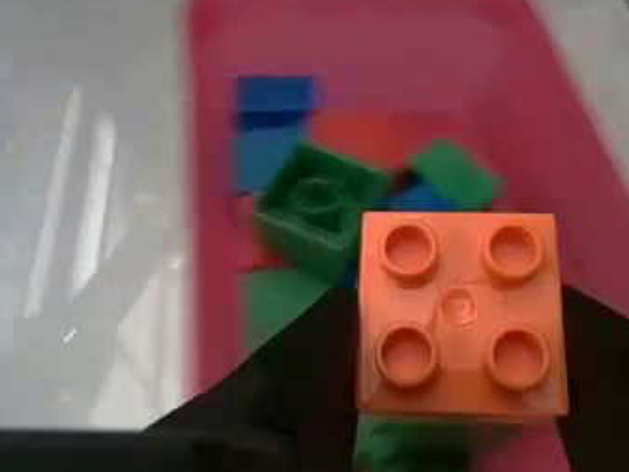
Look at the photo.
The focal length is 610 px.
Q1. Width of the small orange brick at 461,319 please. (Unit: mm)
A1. ~30 millimeters.

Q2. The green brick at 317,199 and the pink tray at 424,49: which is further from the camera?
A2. The pink tray.

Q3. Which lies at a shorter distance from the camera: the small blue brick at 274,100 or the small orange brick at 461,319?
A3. The small orange brick.

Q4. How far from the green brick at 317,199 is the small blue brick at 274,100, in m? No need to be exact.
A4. ~0.06 meters.

